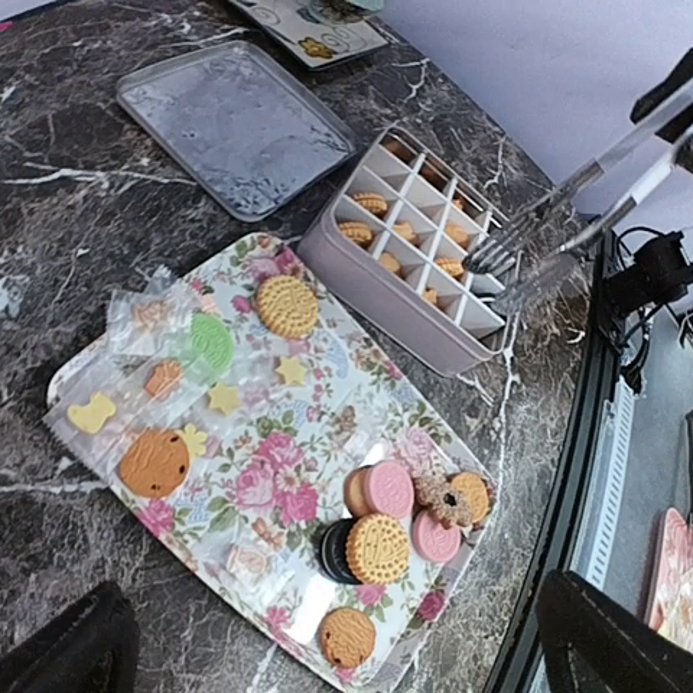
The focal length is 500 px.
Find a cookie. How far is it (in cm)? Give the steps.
Pixel: (286, 306)
Edges: (256, 290), (316, 321)
Apparent size = √((316 - 256)² + (321 - 290)²) = 68 px
True size ≈ 4.9 cm
Distance from the camera = focal length · true size / apparent size = 500 · 4.9 / 68 = 36.0 cm
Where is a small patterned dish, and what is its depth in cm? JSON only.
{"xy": [314, 29], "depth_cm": 54.0}
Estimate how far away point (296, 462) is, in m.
0.324
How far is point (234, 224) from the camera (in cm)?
37.7
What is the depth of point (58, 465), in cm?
25.1
